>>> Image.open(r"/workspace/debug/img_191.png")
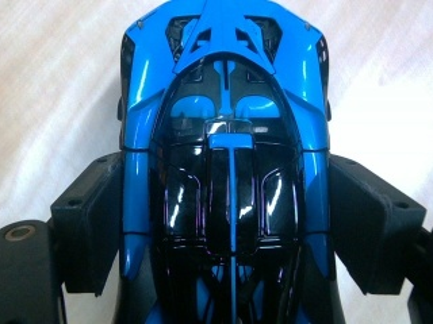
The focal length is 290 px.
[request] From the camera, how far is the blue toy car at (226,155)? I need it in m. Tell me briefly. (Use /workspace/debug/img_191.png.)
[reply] 0.078 m.
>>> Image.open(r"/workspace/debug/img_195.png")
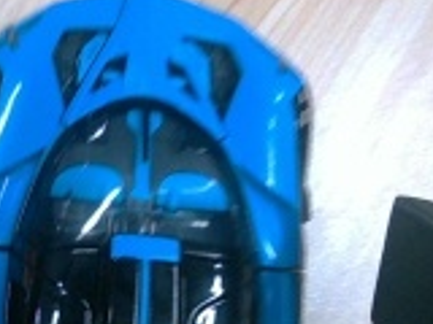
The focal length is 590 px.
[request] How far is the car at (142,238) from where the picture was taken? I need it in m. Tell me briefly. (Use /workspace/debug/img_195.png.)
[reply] I'd estimate 0.101 m.
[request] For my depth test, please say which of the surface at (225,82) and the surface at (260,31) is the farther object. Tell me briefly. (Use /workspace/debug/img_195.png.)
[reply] The surface at (260,31) is the farther one.
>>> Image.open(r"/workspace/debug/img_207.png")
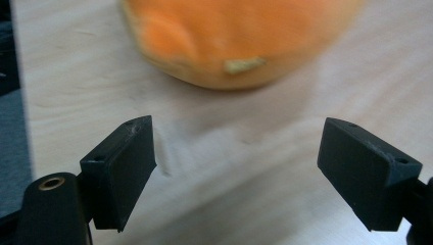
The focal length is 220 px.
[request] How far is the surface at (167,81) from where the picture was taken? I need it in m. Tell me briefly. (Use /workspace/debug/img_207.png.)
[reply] Roughly 0.171 m from the viewpoint.
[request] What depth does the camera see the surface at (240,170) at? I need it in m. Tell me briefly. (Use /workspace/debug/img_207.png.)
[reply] Approximately 0.140 m.
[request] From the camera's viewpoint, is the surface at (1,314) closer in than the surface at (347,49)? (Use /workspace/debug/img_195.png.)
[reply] Yes
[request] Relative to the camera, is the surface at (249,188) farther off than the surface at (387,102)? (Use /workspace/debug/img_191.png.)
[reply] No
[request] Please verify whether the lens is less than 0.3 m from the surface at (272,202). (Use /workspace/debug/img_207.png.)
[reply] Yes
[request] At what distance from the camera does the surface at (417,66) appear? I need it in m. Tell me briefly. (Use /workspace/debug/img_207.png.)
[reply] I'd say 0.162 m.
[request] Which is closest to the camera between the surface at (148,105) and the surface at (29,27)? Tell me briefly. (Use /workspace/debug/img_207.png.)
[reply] the surface at (148,105)
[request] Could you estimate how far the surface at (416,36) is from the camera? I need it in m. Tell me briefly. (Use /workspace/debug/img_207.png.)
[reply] It's about 0.173 m away.
